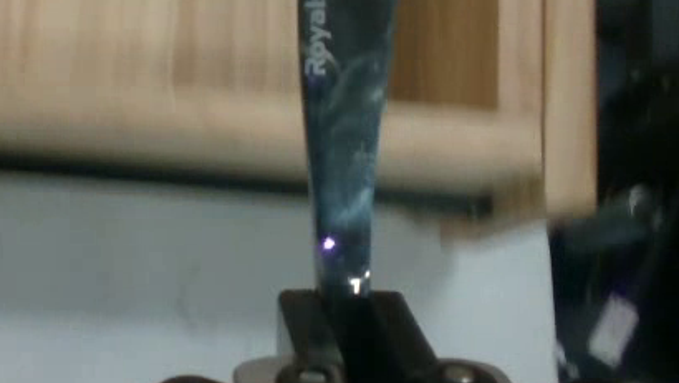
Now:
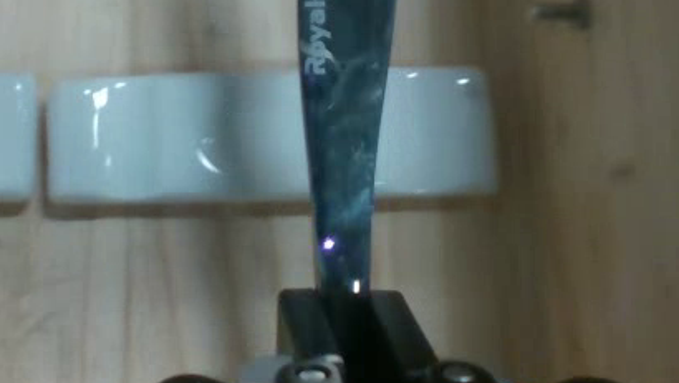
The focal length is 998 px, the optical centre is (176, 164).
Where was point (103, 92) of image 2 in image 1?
out of view
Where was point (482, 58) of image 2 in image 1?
out of view
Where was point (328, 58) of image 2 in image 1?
moved
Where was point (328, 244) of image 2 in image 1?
moved
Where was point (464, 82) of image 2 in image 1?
out of view
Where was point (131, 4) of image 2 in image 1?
out of view
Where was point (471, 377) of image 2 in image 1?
on the gripper
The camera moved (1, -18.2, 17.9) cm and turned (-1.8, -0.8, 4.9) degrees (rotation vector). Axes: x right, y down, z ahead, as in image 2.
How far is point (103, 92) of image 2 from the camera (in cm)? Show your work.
Match in image 1: out of view, so can't triangulate
Depth ≈ 24.8 cm
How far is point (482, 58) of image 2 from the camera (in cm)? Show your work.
Match in image 1: out of view, so can't triangulate
Depth ≈ 26.1 cm
